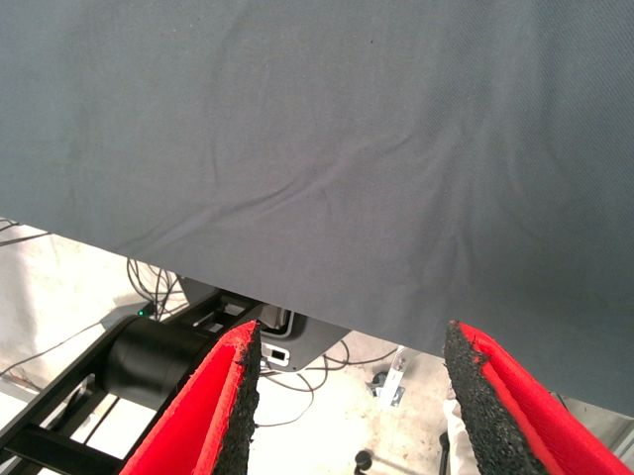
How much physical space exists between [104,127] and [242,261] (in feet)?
0.433

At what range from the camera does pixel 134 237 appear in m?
0.290

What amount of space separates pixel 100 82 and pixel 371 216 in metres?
0.197

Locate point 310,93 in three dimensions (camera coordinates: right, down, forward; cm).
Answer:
(-0.5, -8.6, 21.6)

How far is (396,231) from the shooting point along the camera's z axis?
0.768ft

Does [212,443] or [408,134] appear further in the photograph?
[408,134]

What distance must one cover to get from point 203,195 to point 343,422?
162.3 centimetres

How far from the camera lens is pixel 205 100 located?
234mm

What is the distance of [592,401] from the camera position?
0.784ft

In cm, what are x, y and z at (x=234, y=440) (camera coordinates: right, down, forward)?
(-1.6, 3.6, 7.0)

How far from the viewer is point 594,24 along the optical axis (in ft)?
0.558

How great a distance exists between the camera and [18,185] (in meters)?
0.302

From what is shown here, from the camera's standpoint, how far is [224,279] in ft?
0.930

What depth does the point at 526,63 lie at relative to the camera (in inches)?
7.19

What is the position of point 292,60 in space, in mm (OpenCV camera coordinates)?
(-15, -102, 212)

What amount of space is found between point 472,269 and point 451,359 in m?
0.149

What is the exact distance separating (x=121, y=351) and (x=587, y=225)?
23.12 inches

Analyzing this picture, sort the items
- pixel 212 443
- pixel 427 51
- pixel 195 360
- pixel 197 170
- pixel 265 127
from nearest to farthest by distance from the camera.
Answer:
pixel 212 443
pixel 427 51
pixel 265 127
pixel 197 170
pixel 195 360

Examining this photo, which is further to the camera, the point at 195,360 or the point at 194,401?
the point at 195,360

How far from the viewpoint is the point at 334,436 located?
1.705m

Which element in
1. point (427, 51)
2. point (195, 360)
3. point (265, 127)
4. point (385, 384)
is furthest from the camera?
point (385, 384)

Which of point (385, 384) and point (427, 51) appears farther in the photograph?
point (385, 384)

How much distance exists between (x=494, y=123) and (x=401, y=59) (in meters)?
0.058
